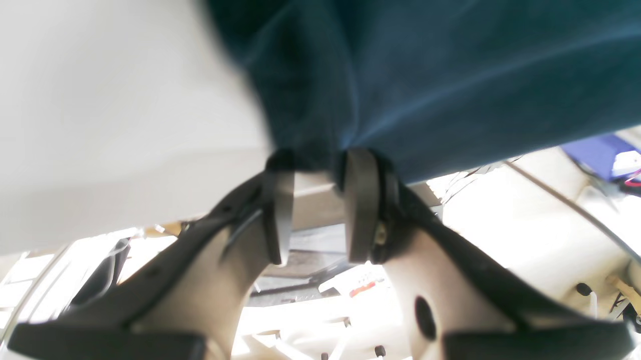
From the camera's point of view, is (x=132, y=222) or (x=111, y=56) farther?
(x=132, y=222)

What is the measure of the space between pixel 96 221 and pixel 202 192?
67 mm

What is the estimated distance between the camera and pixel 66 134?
0.12 m

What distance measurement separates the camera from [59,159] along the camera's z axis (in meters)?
0.13

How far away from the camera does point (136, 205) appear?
0.14 meters

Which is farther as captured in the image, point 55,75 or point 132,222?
point 132,222

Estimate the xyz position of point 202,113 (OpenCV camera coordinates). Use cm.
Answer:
(-5.2, -2.9, 11.5)

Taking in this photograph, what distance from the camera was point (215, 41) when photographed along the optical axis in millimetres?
97

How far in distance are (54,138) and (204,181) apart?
0.07 meters

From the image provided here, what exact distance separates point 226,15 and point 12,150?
0.13 m

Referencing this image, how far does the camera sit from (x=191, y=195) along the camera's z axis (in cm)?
13.8

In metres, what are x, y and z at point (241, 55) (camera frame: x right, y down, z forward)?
(-0.030, -0.045, 0.096)

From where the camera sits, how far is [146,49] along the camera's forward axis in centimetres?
10.1

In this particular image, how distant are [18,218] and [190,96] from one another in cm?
13.5

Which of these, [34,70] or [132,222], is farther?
[132,222]

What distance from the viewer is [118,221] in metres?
0.15

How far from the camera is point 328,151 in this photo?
114mm

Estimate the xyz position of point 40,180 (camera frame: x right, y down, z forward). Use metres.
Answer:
(-0.144, -0.001, 0.135)

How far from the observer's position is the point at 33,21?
0.10m

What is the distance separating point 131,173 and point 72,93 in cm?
4.0

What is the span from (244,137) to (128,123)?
0.05 m
